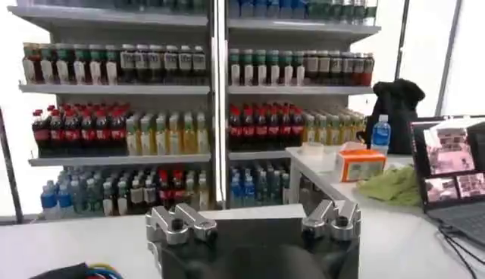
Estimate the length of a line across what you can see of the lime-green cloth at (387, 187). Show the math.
True size ≈ 9.4 cm
Edge pixels: (384, 171), (391, 204)
Apparent size = √((391 - 384)² + (204 - 171)²) = 34 px
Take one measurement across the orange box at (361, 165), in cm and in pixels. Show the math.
True size ≈ 15.5 cm
Edge pixels: (336, 165), (383, 165)
Apparent size = 383 - 336 = 47 px
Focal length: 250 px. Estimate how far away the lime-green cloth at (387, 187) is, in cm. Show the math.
Distance = focal length × true size / apparent size = 250 × 9.4 / 34 = 69.1 cm
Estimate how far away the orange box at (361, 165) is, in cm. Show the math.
Distance = focal length × true size / apparent size = 250 × 15.5 / 47 = 82.4 cm
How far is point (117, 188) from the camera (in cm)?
136.7
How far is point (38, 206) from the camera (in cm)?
194.7
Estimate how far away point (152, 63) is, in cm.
127.7
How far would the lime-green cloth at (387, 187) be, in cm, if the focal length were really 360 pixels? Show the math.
Distance = focal length × true size / apparent size = 360 × 9.4 / 34 = 99.5 cm
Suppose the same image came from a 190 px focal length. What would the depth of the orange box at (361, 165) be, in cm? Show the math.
Distance = focal length × true size / apparent size = 190 × 15.5 / 47 = 62.7 cm
